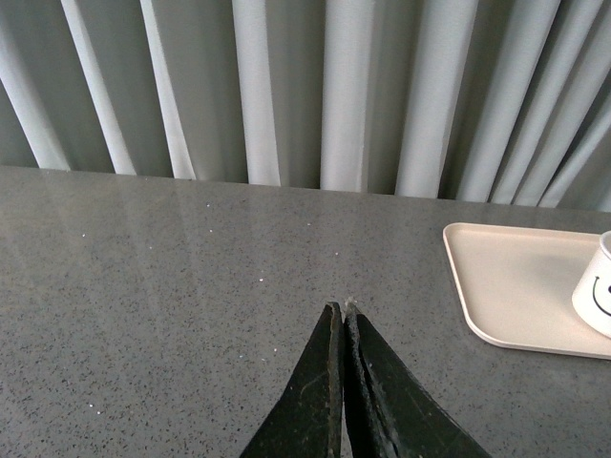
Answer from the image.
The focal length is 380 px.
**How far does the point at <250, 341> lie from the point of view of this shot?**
The range from the camera to the point at <250, 341> is 377 millimeters.

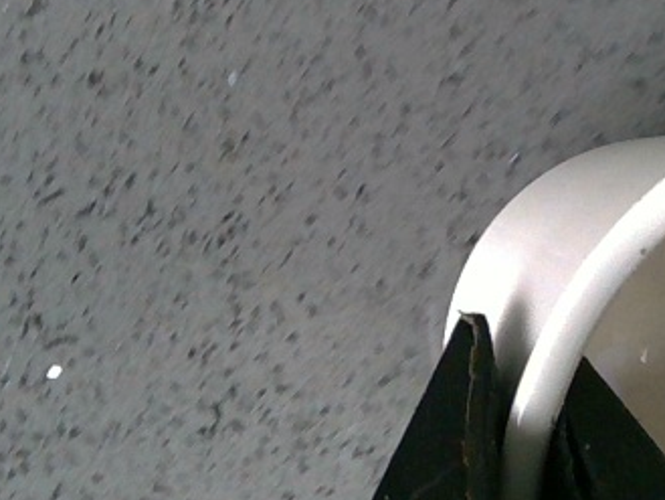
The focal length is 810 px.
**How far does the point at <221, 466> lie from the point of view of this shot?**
The range from the camera to the point at <221, 466> is 183 millimeters.

